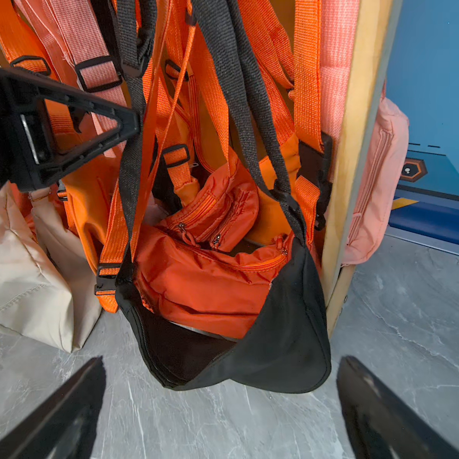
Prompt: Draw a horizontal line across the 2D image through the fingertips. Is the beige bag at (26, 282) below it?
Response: no

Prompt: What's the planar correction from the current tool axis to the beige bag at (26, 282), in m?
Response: left: 0.277 m, then down: 0.144 m

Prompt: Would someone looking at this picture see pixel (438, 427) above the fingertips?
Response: no

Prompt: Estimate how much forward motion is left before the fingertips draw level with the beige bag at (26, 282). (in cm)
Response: 22.6 cm

